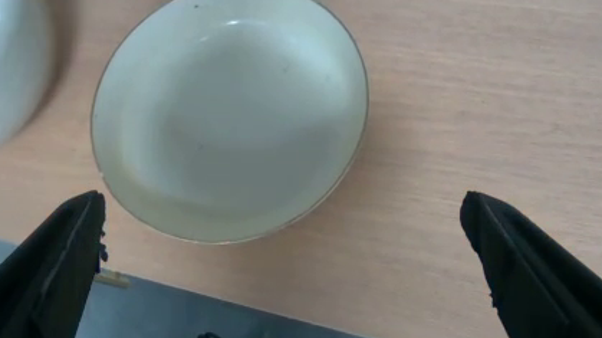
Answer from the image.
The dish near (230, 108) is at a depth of 0.264 m.
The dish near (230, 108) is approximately 0.146 m in width.
